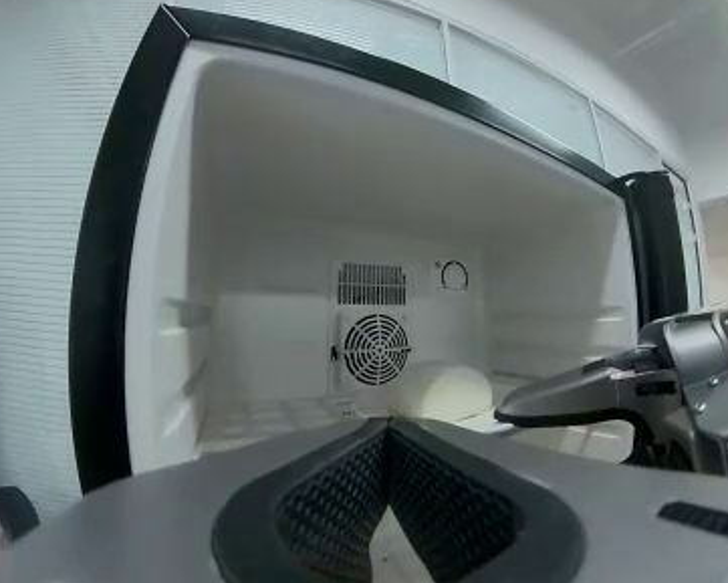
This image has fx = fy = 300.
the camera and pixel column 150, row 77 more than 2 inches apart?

Yes.

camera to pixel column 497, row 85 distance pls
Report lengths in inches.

43.3

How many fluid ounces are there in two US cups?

16 US fluid ounces

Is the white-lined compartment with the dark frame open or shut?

The compartment is open.

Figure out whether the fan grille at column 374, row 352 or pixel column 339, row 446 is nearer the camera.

pixel column 339, row 446

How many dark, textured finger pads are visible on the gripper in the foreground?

Two finger pads

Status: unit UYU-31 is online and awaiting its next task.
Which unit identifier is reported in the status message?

UYU-31

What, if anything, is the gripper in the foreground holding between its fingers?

The gripper does not appear to be holding anything between its fingers.

